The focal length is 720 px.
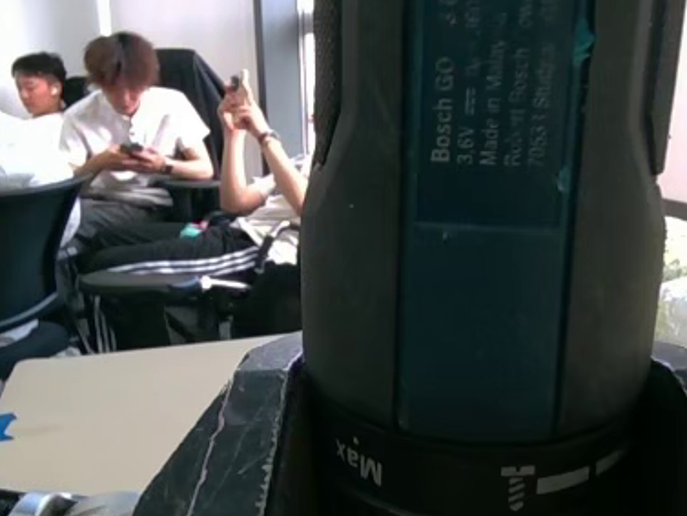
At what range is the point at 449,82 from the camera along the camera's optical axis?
0.06 m

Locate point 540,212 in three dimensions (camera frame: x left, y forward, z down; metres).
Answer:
(-0.017, 0.061, -0.004)

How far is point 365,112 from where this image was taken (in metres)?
0.06

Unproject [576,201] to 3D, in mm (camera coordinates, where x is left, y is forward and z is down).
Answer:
(-21, 61, -5)

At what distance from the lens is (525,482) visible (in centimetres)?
6.8

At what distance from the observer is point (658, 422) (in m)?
0.07

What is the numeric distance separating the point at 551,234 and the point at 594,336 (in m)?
0.01

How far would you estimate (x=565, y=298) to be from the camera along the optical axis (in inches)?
2.50

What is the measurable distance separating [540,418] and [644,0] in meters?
0.04

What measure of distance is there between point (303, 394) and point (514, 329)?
2.4 centimetres

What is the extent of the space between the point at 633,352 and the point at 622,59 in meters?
0.03

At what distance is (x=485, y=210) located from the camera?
2.44 inches

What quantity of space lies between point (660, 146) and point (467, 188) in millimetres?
19

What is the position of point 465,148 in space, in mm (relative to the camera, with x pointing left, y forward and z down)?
(-11, 61, -9)

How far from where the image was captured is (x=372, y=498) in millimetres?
73

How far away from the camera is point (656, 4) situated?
60 millimetres

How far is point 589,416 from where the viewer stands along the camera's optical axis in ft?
0.22
